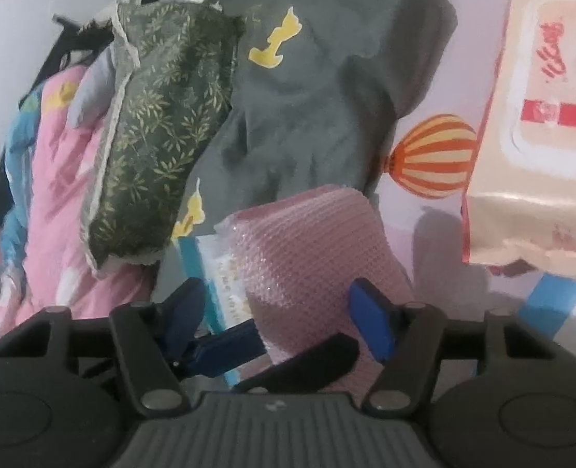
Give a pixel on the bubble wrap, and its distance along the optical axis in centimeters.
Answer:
(312,253), 13.9 centimeters

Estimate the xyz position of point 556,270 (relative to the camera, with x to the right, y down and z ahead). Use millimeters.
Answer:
(128, 20, 153)

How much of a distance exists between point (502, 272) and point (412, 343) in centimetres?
14.9

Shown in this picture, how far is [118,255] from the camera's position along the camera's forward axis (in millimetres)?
435

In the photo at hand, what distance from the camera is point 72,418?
50mm

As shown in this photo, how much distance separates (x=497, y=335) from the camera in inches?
3.01

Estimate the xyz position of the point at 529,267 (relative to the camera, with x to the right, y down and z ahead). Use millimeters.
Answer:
(131, 21, 182)

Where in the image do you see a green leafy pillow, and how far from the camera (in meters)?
(167,128), 0.446 meters

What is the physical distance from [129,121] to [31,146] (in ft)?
2.647

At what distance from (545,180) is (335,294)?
0.354 ft

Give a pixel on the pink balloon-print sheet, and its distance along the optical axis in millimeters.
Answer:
(436,159), 243 millimeters

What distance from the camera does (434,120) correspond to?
0.249 meters

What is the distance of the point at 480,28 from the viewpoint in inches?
9.08

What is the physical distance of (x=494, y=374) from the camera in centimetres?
6.4

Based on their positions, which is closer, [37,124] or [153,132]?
[153,132]

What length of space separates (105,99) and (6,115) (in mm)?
1822

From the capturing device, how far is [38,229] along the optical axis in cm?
62.7

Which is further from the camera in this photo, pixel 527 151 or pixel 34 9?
pixel 34 9

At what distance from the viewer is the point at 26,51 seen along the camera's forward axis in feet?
5.906

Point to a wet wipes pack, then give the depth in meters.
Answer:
[571, 128], 0.138 meters

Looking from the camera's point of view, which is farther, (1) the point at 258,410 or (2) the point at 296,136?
(2) the point at 296,136
